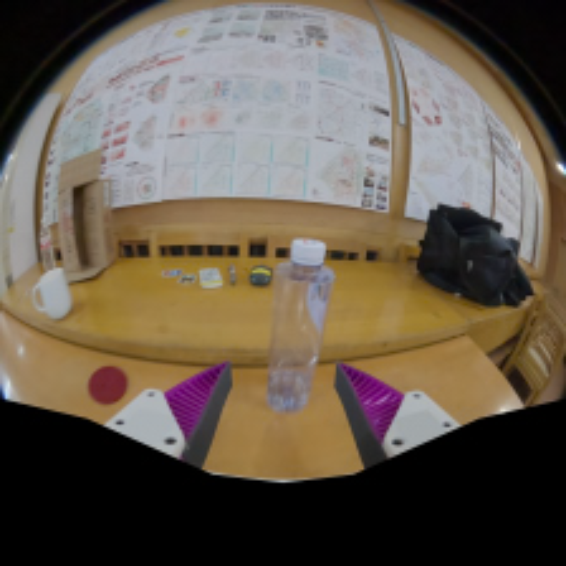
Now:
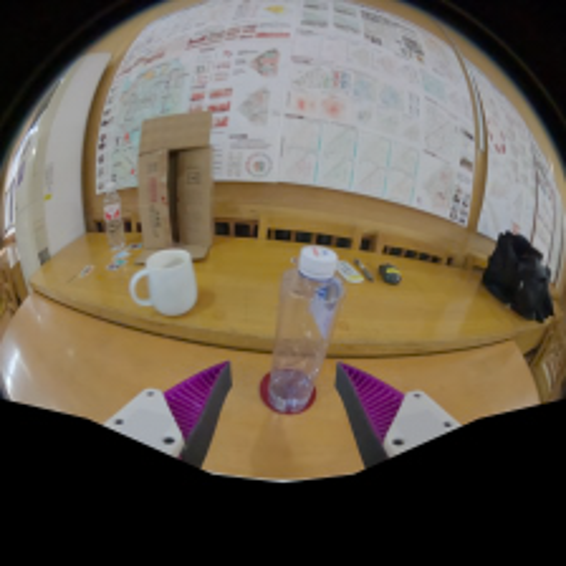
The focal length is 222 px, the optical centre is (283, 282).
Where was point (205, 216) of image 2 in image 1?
[100, 240]
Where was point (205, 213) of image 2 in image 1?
[100, 238]
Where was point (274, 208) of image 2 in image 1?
[164, 226]
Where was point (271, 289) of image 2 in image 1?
[127, 298]
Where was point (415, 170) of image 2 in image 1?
[306, 161]
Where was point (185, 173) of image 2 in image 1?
[87, 204]
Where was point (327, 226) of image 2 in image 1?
[213, 236]
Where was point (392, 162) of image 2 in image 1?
[276, 158]
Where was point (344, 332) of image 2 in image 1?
[162, 334]
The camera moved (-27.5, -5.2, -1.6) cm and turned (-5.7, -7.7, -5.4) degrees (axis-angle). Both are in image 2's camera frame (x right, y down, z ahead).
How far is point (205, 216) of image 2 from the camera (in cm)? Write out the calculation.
Same point in image 1: (100, 240)
Lens distortion: too large to triangulate
Depth by eye ≈ 58.6 cm
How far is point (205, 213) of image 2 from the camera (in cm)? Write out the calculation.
Same point in image 1: (100, 238)
Lens distortion: too large to triangulate
Depth by eye ≈ 58.3 cm
